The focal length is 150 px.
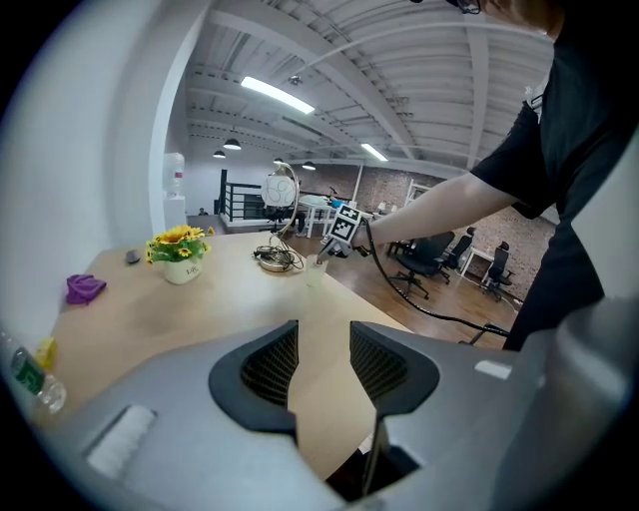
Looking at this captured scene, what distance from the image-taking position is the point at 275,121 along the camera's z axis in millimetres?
3139

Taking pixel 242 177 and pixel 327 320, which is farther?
pixel 242 177

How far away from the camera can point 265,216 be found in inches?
108.34

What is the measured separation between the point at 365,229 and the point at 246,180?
603.3 centimetres

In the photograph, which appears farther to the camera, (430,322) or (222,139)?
(222,139)

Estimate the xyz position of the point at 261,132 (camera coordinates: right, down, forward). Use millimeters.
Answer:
(-1832, -3717, 3735)

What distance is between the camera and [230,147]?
333.3cm

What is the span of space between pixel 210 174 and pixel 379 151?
17.888 feet

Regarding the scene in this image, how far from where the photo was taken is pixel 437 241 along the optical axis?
5.792 ft

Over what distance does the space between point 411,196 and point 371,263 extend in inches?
114.78

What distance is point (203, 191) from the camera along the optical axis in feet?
13.793

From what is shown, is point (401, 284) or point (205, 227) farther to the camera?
point (205, 227)

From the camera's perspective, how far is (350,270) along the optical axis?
7.929 ft

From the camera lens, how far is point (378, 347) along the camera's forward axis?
6.7 centimetres

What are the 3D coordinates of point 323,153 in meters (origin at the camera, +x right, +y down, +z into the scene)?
(0.125, -3.736, 5.052)

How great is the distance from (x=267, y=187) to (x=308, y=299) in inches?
16.44

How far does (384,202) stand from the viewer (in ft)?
15.132
